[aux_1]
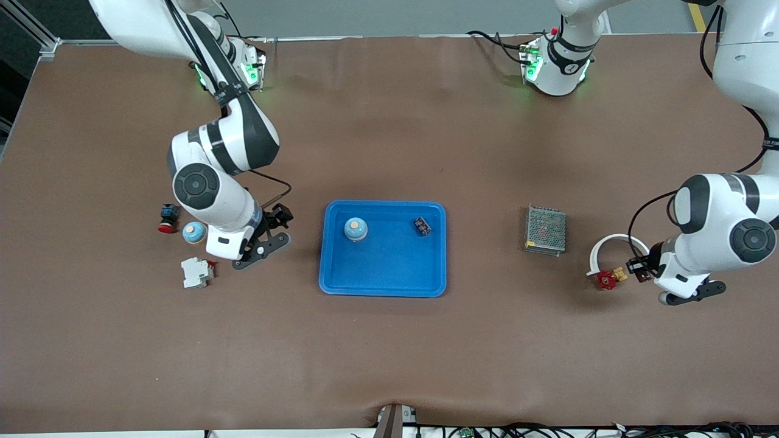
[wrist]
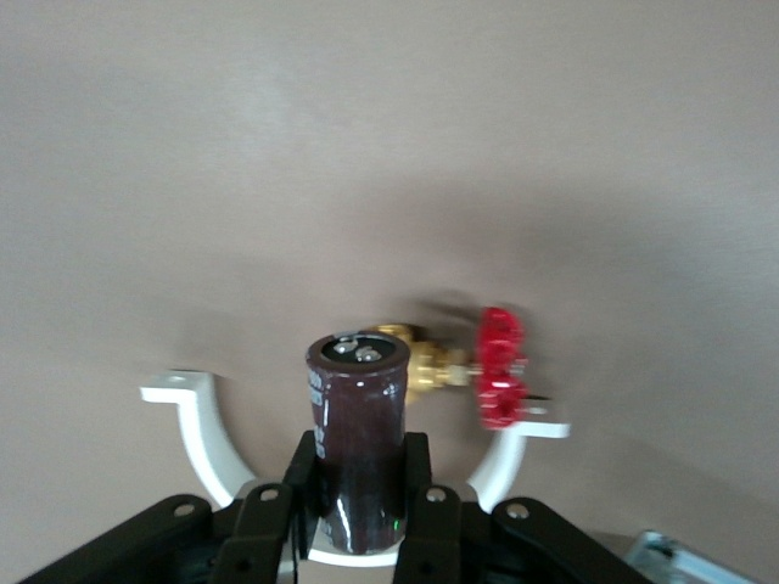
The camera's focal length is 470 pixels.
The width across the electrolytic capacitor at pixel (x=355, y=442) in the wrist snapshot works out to 26 mm.
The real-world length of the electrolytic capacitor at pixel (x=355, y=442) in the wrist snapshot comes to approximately 68 mm.
